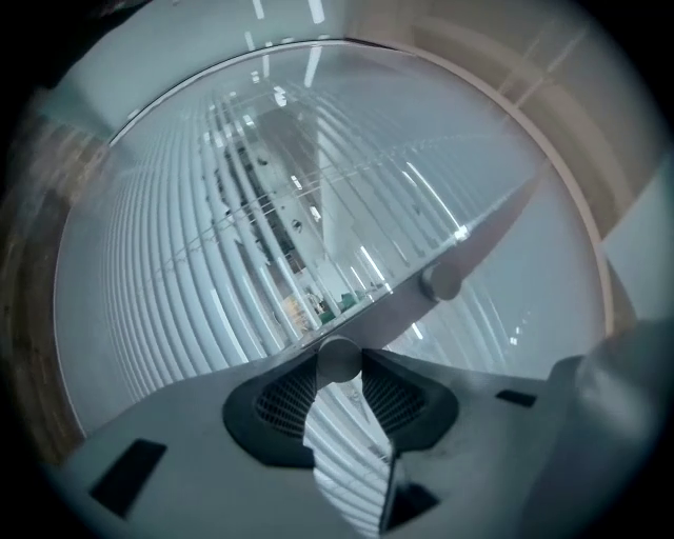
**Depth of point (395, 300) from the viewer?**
4.5 inches

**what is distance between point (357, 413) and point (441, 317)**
5.4 inches

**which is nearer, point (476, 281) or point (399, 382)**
Point (399, 382)

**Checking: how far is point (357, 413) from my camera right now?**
5.1 inches

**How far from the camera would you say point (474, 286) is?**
6.5 inches

